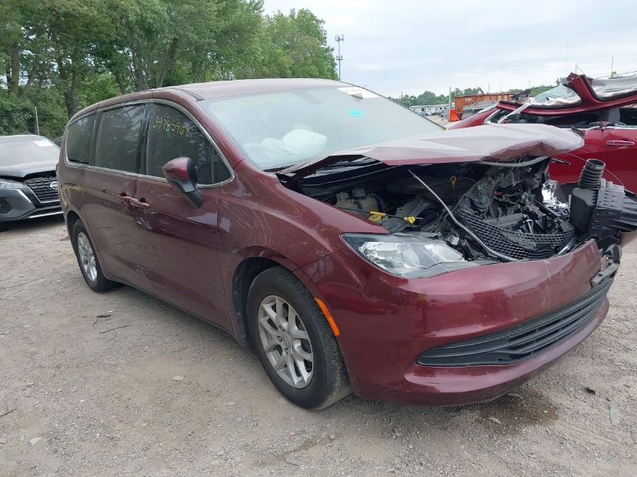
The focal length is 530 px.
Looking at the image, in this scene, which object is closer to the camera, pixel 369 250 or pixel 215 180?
pixel 369 250

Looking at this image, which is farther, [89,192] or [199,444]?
[89,192]

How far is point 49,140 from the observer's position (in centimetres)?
1086

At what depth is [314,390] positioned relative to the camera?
2.68 metres

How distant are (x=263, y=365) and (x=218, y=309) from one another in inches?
18.3

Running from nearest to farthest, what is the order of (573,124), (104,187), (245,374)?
(245,374)
(104,187)
(573,124)

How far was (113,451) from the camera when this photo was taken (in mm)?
2716

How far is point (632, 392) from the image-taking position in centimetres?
282

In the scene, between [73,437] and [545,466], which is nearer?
[545,466]

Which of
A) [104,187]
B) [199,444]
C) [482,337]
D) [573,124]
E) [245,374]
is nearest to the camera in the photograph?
[482,337]

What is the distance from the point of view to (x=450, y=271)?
7.56ft

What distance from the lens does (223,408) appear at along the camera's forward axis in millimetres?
3005

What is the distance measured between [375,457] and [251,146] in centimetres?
181

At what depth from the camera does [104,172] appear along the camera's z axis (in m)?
4.38

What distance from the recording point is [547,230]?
10.3 ft

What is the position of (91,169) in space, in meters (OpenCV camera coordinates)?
(-1.96, -0.60, 4.64)

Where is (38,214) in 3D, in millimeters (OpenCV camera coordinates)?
(-4666, -406, 8976)

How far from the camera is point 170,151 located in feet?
11.7

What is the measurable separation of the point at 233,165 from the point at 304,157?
43 centimetres

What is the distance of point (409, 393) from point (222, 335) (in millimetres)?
1947

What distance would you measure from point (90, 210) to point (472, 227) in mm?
3432

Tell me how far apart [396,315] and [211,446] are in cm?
119

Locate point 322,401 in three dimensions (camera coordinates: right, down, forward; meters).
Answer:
(0.02, 0.82, 2.69)
